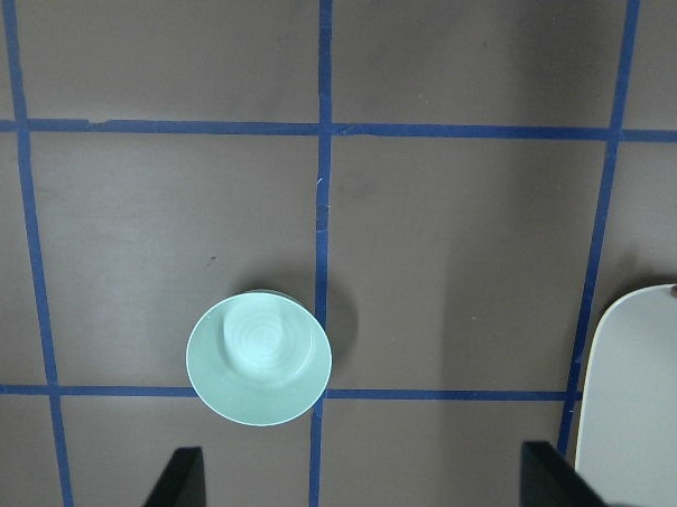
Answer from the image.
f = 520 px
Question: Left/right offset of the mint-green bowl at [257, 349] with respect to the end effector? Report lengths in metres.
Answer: Left: 0.070 metres

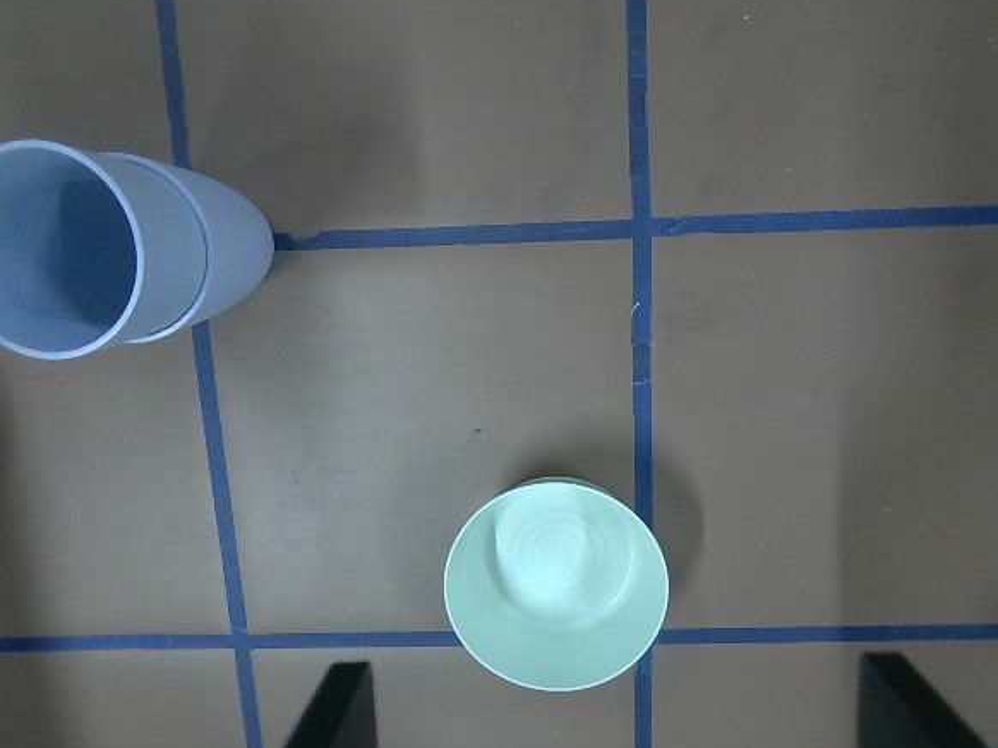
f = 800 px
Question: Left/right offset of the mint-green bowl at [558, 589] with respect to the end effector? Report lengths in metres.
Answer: Left: 0.009 metres

